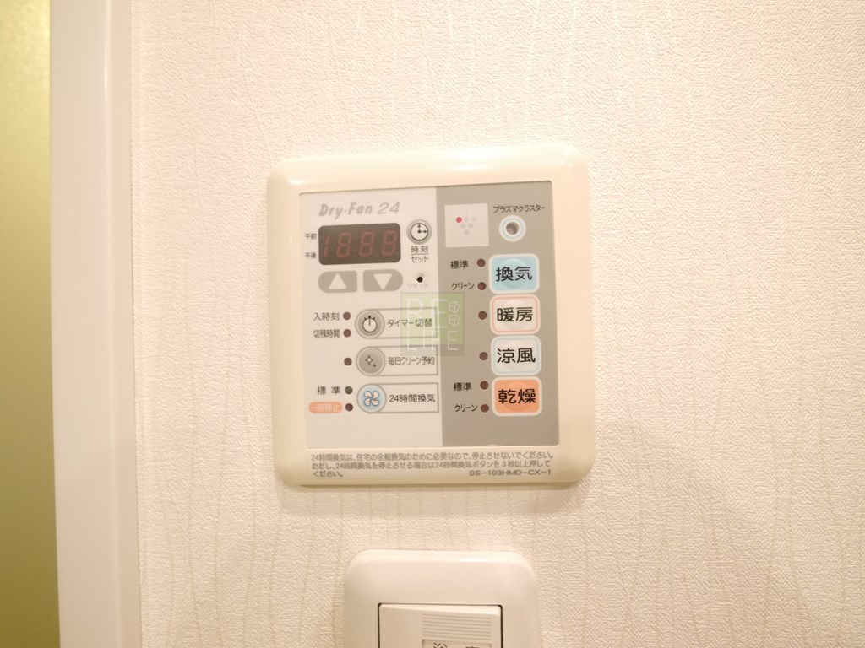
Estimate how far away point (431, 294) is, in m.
0.115
